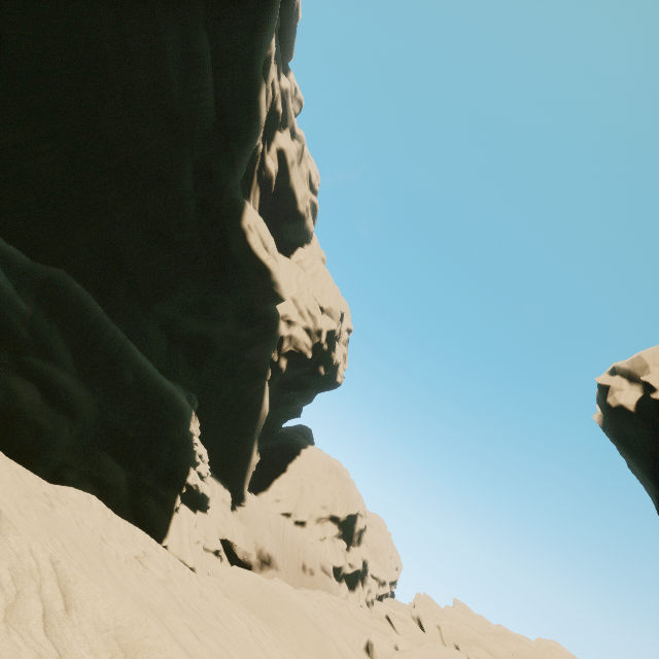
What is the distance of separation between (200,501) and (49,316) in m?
12.7

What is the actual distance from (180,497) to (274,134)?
4056 centimetres

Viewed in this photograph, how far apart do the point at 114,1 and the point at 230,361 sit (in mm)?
21562

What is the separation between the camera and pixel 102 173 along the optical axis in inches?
586

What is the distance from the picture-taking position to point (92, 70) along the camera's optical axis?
13164mm

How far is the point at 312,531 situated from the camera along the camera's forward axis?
3641 centimetres

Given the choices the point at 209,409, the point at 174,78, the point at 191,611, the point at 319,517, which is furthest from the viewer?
the point at 319,517

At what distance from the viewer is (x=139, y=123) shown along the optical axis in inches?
607

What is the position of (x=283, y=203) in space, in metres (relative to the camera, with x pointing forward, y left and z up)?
(46.09, 6.41, 17.65)

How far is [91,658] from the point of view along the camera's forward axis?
4.48 ft

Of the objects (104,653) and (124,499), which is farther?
(124,499)

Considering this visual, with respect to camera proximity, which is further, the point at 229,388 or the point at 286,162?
the point at 286,162

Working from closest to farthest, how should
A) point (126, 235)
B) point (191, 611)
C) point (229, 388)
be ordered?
point (191, 611)
point (126, 235)
point (229, 388)

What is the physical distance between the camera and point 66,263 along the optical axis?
1401 cm

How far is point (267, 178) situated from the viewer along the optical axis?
39.6 metres

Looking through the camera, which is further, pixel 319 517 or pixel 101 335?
pixel 319 517

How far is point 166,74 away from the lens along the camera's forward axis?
594 inches

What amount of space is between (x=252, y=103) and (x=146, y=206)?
10340 mm

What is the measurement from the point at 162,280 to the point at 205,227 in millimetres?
4436

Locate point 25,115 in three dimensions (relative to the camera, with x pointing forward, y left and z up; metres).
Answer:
(11.80, 10.89, 7.65)

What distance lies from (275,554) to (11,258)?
74.8 ft

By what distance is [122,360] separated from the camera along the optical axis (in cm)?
1467

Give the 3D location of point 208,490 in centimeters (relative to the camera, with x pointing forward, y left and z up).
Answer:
(1903, 699, -931)
